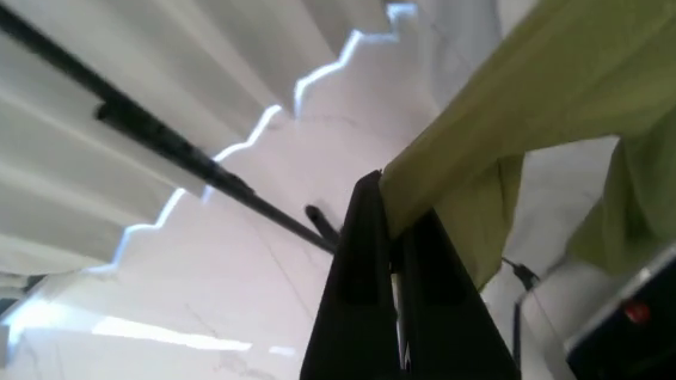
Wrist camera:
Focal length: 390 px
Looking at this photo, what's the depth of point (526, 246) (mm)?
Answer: 917 millimetres
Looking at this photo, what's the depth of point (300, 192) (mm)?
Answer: 1216 millimetres
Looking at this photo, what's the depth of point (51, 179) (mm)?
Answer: 1077 millimetres
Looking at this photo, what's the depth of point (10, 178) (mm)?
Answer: 1025 millimetres
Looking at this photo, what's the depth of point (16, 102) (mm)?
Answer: 908 millimetres
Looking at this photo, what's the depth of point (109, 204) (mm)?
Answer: 1232 millimetres
